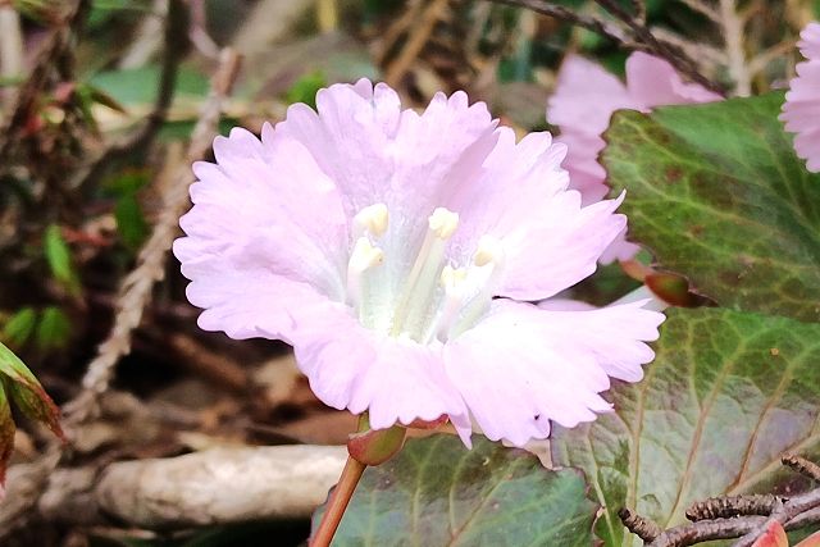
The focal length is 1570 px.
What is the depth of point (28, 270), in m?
0.247
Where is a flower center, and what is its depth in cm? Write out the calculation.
Pixel: (423, 282)
Edge pixels: (347, 264), (492, 295)
Span in pixels = √((492 − 347)² + (295 − 264)²) = 148 px
Physical span ≈ 1.4 cm
Distance = focal length × physical span / span in pixels = 1570 × 1.4 / 148 = 14.9 cm
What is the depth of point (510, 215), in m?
0.150
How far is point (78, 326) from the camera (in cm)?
25.4
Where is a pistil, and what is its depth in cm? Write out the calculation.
Pixel: (424, 274)
Edge pixels: (397, 334), (447, 209)
Span in pixels = √((447 − 397)² + (334 − 209)²) = 135 px
Physical span ≈ 1.3 cm
Distance = focal length × physical span / span in pixels = 1570 × 1.3 / 135 = 15.1 cm
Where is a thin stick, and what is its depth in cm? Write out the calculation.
Pixel: (153, 254)
Edge pixels: (76, 423), (235, 54)
Span in pixels = √((235 − 76)² + (423 − 54)²) = 402 px
Physical span ≈ 5.1 cm
Distance = focal length × physical span / span in pixels = 1570 × 5.1 / 402 = 19.9 cm
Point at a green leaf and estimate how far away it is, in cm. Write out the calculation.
Pixel: (60, 259)
Edge pixels: (48, 227), (74, 293)
Span in pixels = √((74 − 48)² + (293 − 227)²) = 71 px
Physical span ≈ 1.0 cm
Distance = focal length × physical span / span in pixels = 1570 × 1.0 / 71 = 22.1 cm
